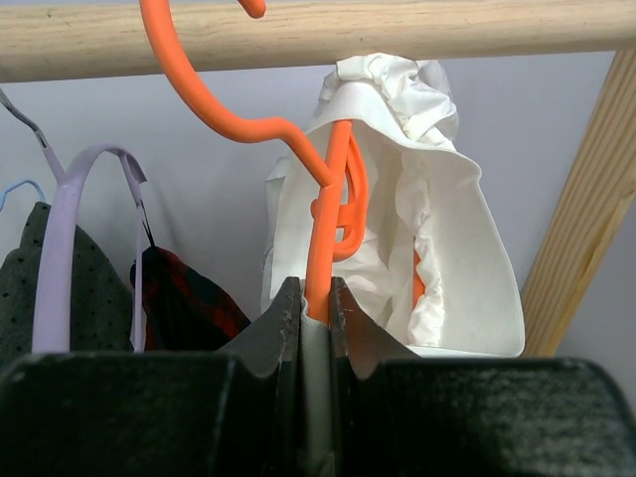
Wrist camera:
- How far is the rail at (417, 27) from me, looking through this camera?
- Roughly 186 millimeters from the viewpoint.
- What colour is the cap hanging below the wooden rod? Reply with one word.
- White
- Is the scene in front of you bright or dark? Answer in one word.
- Bright
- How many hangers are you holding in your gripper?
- You are holding one hanger.
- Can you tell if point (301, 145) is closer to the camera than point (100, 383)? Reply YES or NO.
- NO
